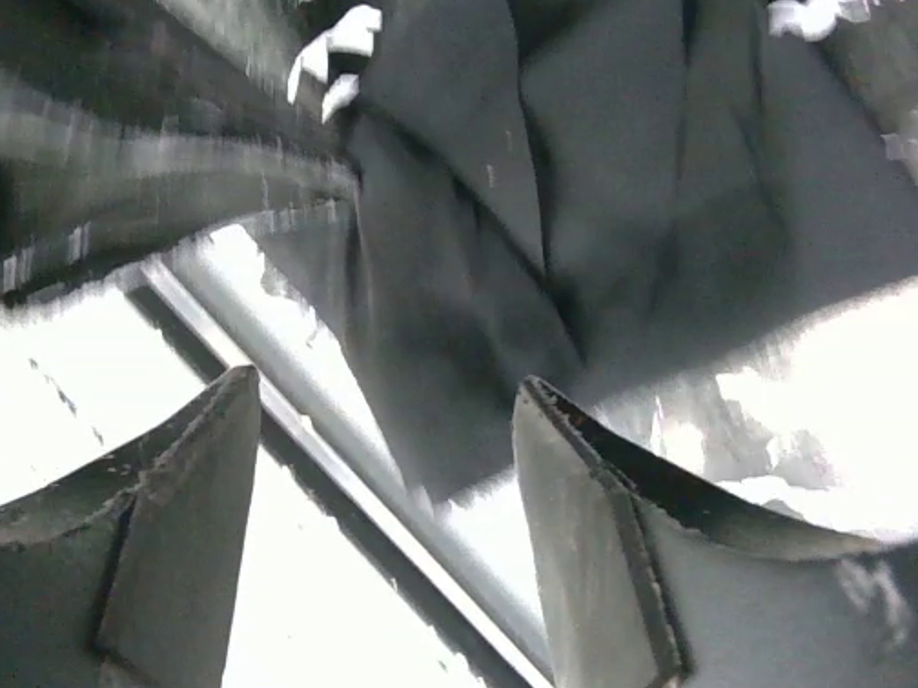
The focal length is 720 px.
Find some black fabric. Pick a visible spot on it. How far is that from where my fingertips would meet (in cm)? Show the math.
Where the fingertips would meet: pixel (381, 390), depth ≈ 14.9 cm
Black fabric: pixel (594, 212), depth ≈ 15.4 cm
Ahead = object depth − fingertip depth = 15.4 − 14.9 = 0.5 cm
Right of the fingertips ≈ 4.6 cm
Down from the fingertips ≈ -3.8 cm
Total distance = √(ahead² + right² + down²) = √(0.5² + 4.6² + (-3.8)²) = 6.0 cm
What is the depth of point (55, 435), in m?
0.279
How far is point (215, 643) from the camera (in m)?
0.112
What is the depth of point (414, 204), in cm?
16.0
